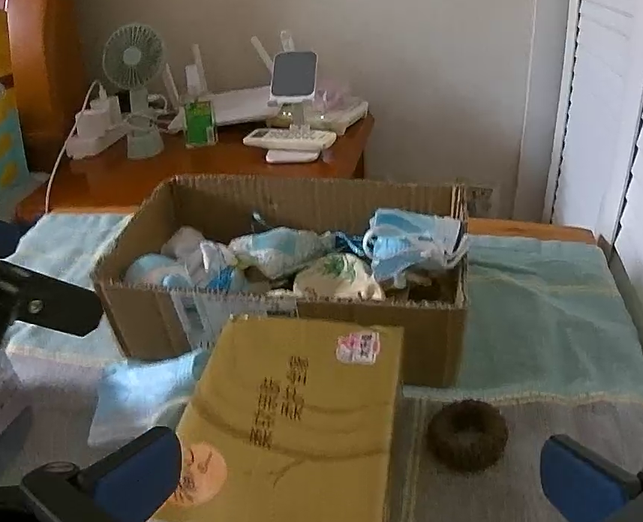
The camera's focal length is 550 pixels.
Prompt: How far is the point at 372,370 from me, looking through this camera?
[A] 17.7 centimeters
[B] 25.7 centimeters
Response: B

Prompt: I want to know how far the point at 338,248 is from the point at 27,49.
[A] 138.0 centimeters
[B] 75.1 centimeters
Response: B

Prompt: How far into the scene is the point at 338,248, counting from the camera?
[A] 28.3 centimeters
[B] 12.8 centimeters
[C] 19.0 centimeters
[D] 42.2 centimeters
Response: D

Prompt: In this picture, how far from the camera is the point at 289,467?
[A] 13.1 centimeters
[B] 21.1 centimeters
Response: B

